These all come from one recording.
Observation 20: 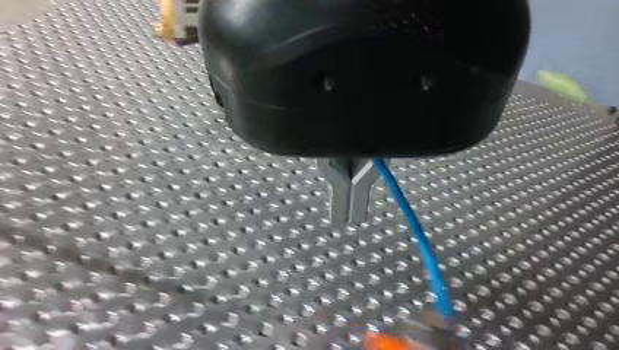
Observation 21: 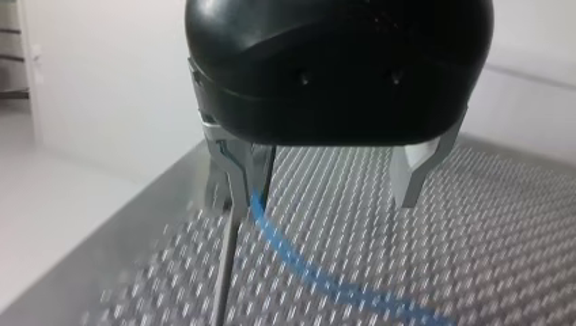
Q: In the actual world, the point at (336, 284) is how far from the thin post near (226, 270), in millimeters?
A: 126 millimetres
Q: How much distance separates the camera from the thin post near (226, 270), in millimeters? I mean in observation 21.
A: 248 millimetres
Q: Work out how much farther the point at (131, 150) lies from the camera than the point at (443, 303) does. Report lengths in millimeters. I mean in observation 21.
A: 1130 millimetres
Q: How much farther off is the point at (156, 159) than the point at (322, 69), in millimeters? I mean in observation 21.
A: 1389 millimetres
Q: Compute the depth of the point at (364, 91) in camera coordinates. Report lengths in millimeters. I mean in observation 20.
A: 80 millimetres
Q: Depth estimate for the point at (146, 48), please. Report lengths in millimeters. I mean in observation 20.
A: 472 millimetres
